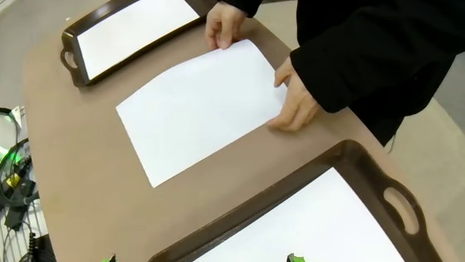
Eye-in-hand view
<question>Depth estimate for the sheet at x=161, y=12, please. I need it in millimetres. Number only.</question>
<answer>685</answer>
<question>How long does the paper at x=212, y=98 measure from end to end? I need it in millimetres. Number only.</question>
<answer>307</answer>
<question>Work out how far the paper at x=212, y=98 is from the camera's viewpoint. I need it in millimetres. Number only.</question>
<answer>551</answer>
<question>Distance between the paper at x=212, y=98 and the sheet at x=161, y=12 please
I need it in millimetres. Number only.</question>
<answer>324</answer>
